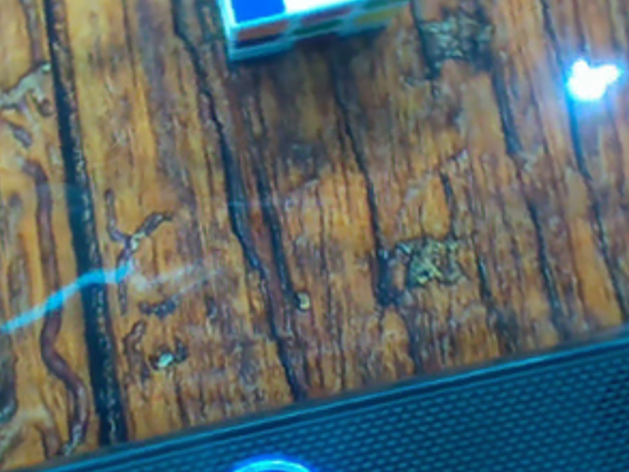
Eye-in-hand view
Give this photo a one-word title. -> Woodgrain
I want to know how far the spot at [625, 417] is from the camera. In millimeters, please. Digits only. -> 283
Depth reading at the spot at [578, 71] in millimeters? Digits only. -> 333
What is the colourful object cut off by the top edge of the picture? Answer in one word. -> Cube
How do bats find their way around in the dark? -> Many bats make high-pitched calls and listen for the echoes, which is called echolocation.
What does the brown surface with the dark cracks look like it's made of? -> It looks like weathered wood, or a printed imitation of it.
